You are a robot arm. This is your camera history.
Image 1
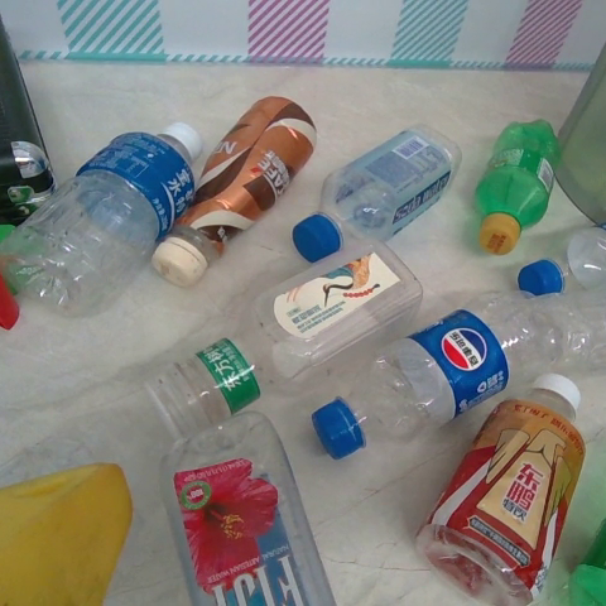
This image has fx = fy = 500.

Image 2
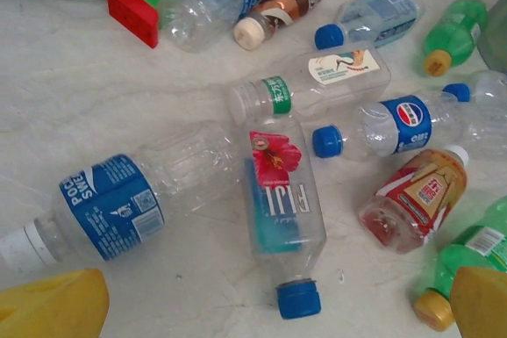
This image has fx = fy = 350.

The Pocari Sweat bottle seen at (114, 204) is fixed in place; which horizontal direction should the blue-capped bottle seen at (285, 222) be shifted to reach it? Left
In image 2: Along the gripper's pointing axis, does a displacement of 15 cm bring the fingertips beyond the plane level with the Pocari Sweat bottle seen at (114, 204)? Yep
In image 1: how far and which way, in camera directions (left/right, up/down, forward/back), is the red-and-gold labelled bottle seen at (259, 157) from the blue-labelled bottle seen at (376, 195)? Left by 8.3 cm, then up by 2.6 cm, then back by 0.5 cm
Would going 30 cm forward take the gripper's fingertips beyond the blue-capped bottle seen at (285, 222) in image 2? Yep
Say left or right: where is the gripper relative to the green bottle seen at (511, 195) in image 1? Left
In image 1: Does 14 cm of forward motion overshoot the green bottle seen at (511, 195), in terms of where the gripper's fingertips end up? Nope
